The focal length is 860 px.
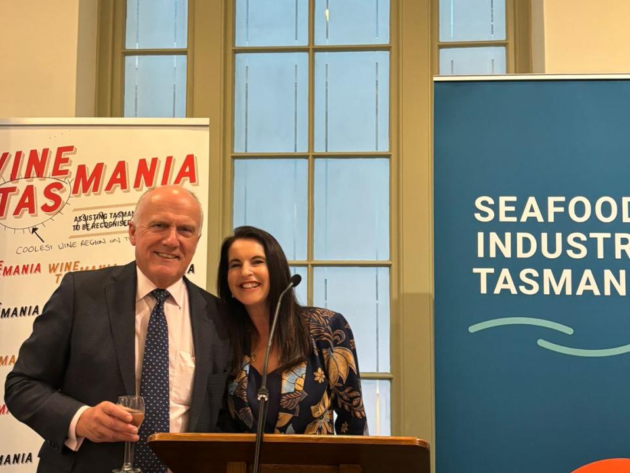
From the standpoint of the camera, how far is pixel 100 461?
2443 mm

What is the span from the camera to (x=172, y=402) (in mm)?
2545

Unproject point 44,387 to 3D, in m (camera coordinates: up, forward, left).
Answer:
(-0.44, 2.48, 0.78)

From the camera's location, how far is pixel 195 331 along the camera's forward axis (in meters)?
2.64

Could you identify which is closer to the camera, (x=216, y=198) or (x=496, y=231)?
(x=496, y=231)

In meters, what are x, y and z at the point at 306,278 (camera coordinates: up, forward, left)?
(-0.20, 4.10, 0.04)

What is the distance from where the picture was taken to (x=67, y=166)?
3.49 m

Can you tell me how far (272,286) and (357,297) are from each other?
1.41 metres

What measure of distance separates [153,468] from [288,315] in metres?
0.62

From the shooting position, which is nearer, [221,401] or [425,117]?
[221,401]

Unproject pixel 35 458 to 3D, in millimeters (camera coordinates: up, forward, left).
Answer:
(-863, 3324, 1088)

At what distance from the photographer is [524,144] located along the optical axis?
3169mm

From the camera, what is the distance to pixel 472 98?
320 cm

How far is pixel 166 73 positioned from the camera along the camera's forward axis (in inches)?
169

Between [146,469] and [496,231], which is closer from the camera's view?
[146,469]

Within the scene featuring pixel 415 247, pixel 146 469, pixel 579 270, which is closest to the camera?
pixel 146 469

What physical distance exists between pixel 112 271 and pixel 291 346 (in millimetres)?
617

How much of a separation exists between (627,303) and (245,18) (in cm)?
234

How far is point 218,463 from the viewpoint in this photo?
81.3 inches

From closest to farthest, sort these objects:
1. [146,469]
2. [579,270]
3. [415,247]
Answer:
[146,469], [579,270], [415,247]

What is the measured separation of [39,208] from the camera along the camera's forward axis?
3.46 metres

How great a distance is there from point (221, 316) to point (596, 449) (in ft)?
4.55

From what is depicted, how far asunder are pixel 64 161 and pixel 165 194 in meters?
0.97
